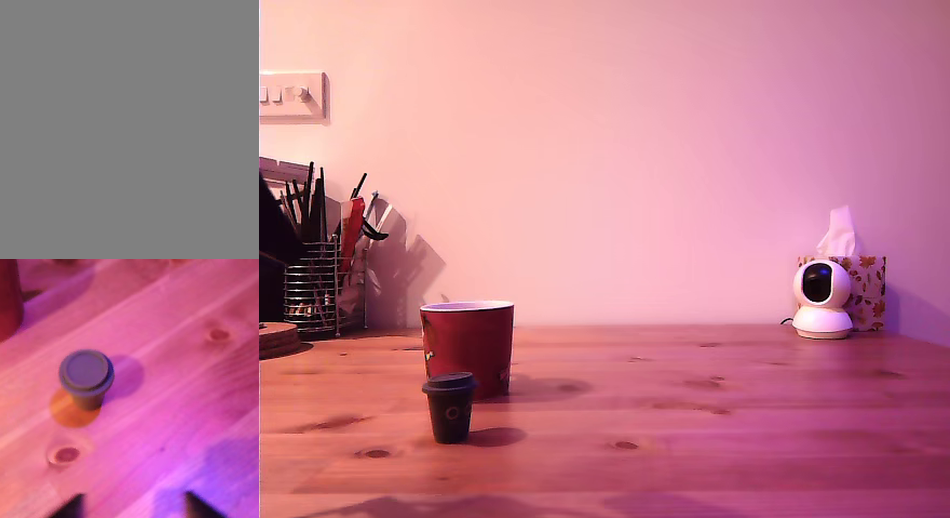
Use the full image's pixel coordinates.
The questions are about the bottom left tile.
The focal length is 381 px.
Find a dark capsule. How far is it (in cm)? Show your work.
Location: (87, 378)
Edge pixels: (73, 399), (98, 351)
Size in the image = √((98 − 73)² + (399 − 351)²) = 54 px
Physical size ≈ 3.5 cm
Depth = focal length × physical size ÷ size in the image = 381 × 3.5 ÷ 54 = 24.7 cm
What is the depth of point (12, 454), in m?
0.264
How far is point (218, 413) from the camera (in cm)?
28.3
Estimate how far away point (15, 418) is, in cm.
27.5
